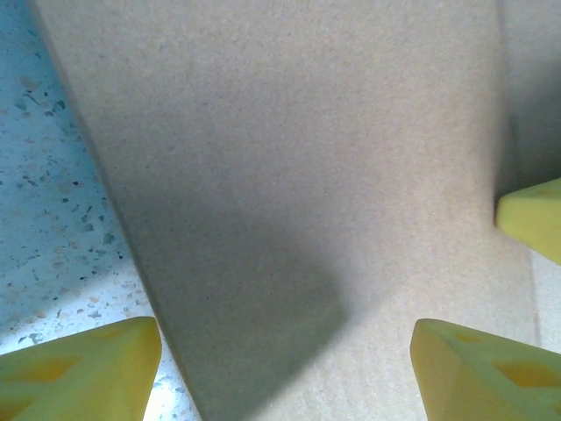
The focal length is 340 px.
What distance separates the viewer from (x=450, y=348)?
0.07 m

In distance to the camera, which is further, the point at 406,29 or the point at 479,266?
the point at 479,266

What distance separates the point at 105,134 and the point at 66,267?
49mm

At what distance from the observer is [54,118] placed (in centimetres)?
10.6

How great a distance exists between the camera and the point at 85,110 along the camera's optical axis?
0.09 m

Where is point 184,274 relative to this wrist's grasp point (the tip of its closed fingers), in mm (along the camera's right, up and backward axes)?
(-30, 15, -9)

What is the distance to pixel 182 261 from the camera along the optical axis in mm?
101

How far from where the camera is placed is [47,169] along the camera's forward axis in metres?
0.11

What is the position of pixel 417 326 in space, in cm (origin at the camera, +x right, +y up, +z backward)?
(3.6, -3.1, -9.0)

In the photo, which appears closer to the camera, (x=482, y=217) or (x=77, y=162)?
(x=77, y=162)

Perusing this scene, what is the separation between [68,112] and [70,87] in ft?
0.09

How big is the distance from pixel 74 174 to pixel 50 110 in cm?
2.0

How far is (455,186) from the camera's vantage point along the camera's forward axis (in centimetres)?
12.8

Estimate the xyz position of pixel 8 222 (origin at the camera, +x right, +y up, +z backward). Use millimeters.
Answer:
(-82, -4, -102)

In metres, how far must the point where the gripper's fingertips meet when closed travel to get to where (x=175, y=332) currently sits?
0.04

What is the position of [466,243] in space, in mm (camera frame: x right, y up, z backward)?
(73, -13, -134)

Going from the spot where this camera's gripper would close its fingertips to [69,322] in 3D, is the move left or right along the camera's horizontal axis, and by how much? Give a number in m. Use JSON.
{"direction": "left", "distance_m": 0.070}

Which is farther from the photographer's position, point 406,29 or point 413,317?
point 413,317

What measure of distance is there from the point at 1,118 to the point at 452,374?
13.7 cm

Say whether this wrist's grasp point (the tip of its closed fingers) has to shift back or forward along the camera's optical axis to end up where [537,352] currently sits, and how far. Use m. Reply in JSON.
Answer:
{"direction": "back", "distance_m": 0.024}

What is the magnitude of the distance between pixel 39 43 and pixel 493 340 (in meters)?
0.15

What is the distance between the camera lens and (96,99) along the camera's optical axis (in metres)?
0.09

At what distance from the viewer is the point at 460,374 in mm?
69

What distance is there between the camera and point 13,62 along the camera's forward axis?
10.1 cm
